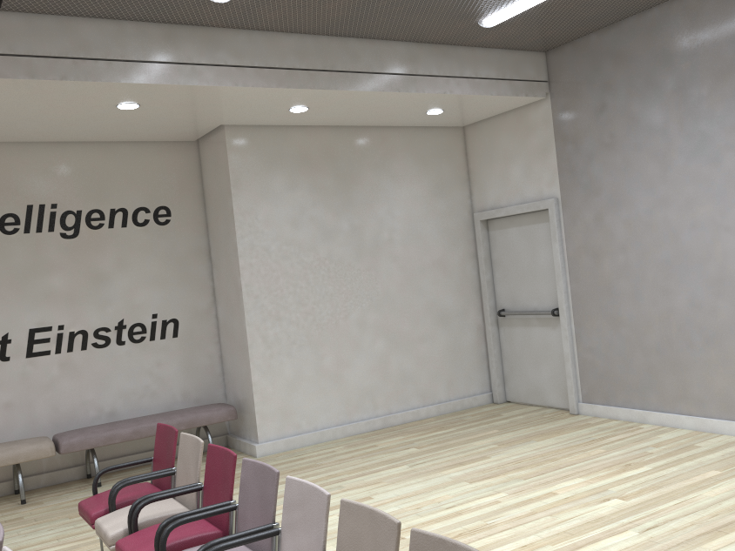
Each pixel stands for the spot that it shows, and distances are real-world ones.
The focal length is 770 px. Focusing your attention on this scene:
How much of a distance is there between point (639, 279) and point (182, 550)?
5.32 meters

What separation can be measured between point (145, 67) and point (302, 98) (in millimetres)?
1590

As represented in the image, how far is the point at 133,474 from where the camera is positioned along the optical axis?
26.0ft

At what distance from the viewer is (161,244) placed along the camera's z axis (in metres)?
8.59

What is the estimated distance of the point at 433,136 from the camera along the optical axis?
9531 mm

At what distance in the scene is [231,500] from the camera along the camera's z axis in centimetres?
425

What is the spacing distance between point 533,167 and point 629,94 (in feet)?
4.92

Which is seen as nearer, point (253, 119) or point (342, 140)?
point (253, 119)

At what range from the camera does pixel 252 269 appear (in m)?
8.21

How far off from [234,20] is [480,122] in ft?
13.0

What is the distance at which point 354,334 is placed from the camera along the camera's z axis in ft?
28.9

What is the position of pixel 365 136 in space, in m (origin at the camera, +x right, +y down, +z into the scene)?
(-0.03, -1.63, 9.03)

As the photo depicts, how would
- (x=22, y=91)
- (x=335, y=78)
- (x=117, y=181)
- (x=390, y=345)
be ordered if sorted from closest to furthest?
(x=22, y=91) → (x=335, y=78) → (x=117, y=181) → (x=390, y=345)

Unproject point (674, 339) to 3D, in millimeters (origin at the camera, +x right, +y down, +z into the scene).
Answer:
(2939, 609, 7378)

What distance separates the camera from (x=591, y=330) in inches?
325

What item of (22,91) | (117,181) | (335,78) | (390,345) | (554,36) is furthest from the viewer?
(390,345)

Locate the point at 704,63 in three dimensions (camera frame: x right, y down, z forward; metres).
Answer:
(2.99, -1.88, 6.84)

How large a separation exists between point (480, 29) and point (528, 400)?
4414 millimetres

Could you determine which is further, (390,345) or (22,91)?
(390,345)

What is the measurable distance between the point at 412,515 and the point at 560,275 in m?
3.79

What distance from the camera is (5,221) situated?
307 inches

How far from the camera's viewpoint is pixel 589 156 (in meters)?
8.07

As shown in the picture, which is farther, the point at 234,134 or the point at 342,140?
the point at 342,140
